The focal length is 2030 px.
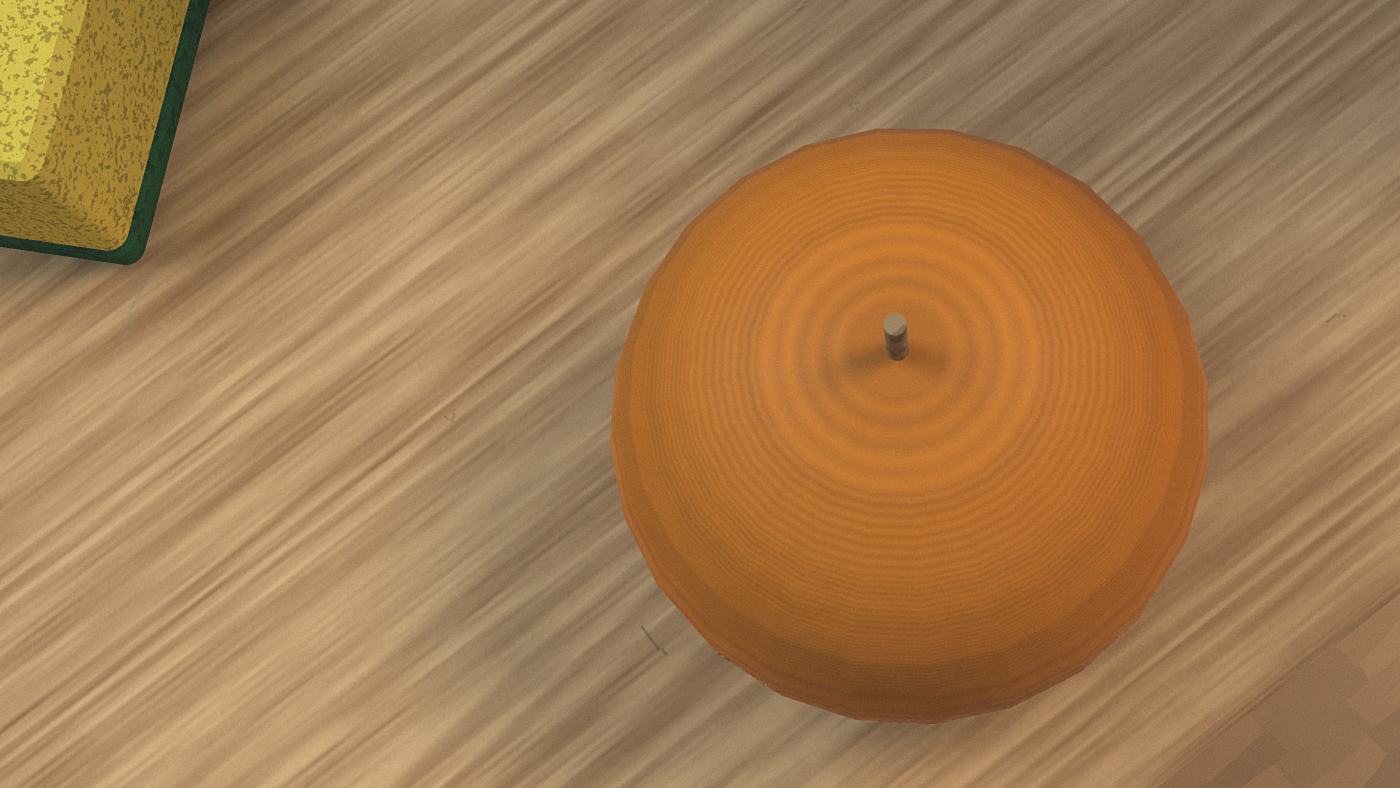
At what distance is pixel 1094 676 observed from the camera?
28.5cm

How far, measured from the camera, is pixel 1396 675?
97.0 cm

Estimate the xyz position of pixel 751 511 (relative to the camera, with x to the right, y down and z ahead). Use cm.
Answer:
(0.6, 1.3, 23.2)

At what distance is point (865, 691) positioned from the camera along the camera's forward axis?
0.24 m

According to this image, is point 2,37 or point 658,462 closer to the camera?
point 658,462

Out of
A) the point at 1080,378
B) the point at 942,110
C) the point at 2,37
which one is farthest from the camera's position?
the point at 942,110

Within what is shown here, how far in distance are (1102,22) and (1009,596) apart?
116 mm

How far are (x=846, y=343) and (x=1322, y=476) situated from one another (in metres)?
0.10

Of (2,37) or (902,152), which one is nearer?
(902,152)

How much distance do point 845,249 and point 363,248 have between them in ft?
0.35

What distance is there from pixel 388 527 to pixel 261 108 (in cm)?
7.3

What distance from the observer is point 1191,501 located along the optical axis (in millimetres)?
247

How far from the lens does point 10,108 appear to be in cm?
28.4

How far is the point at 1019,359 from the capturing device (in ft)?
0.75

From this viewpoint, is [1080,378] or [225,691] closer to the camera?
[1080,378]

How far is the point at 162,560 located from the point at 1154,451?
0.15 metres

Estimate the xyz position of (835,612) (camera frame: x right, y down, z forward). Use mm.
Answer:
(16, 25, 233)

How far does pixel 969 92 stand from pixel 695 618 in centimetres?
10.3

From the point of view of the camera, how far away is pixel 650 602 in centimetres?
29.6

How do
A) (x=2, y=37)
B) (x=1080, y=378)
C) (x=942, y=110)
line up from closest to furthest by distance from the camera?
1. (x=1080, y=378)
2. (x=2, y=37)
3. (x=942, y=110)

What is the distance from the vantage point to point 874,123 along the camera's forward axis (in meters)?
0.31

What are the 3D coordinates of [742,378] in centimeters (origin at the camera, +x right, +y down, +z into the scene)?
(0.5, -0.2, 23.3)

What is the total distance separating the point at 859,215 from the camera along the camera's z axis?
0.24 m
